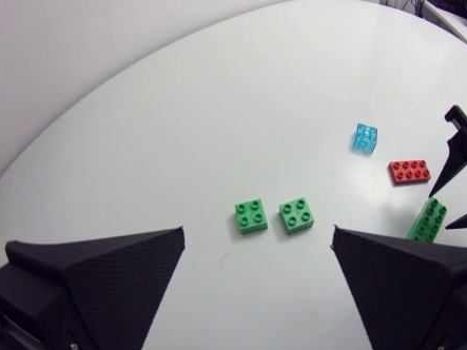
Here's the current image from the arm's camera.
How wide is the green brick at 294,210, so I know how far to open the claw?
3.1 cm
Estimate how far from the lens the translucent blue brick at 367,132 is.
31.3 cm
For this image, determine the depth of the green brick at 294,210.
26.3 cm
